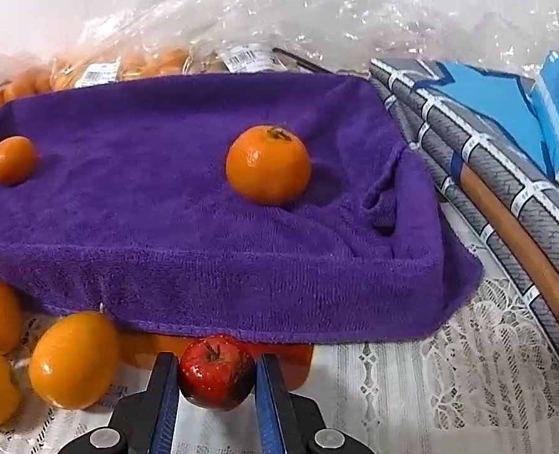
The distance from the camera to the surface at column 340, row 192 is 207 mm.
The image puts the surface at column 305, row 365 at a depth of 141 mm.
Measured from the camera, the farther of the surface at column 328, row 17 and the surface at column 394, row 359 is the surface at column 328, row 17.
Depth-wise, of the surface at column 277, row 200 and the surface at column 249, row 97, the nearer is the surface at column 277, row 200.
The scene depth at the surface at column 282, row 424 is 79 mm.
